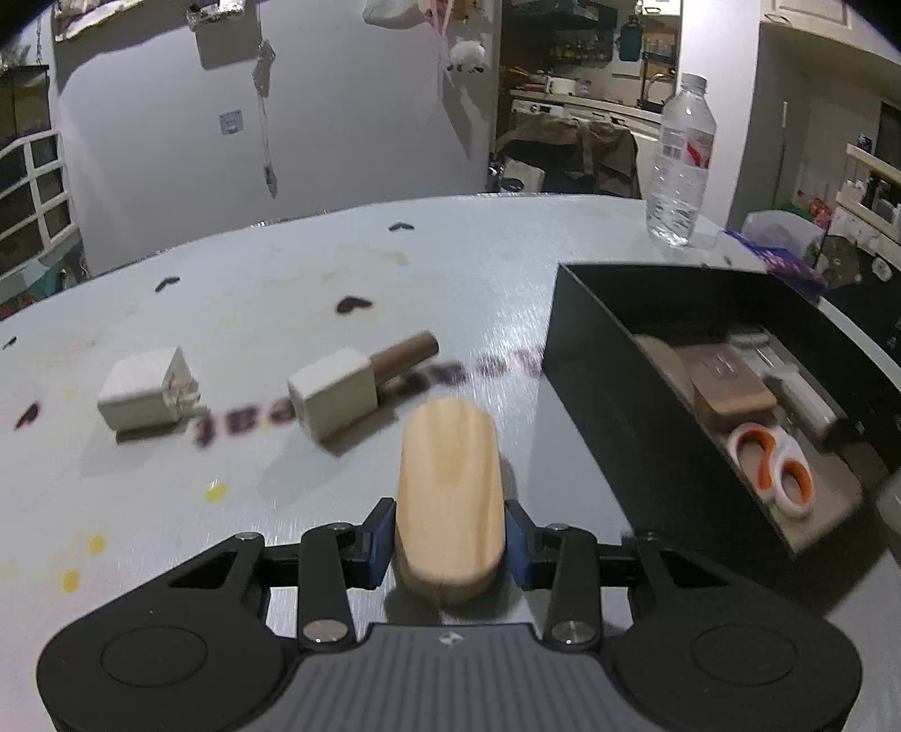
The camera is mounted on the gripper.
[request] The brown cylinder stays put; if you carried the black box at x=642, y=428 there, would you move it right or left across the image?
[reply] left
[request] When the brown cylinder is moved to the rounded wooden block at x=449, y=490, is the motion up or down in the image?
[reply] down
[request] Relative to the rounded wooden block at x=449, y=490, is the black box at x=642, y=428 on the left or the right in the image?
[reply] right
[request] The rounded wooden block at x=449, y=490 wider than 5 centimetres?
[reply] nope
[request] With the camera as the reference point, is the rounded wooden block at x=449, y=490 closer or farther than the brown cylinder?
[reply] closer
